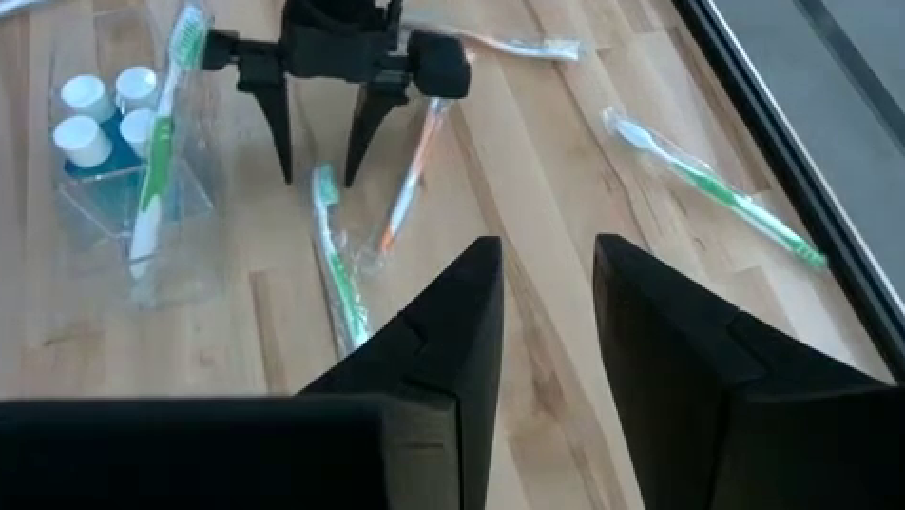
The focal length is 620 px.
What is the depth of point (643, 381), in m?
0.09
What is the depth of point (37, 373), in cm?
36.4
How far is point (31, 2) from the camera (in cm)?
48.8
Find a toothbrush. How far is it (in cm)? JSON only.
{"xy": [645, 139], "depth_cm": 48.8}
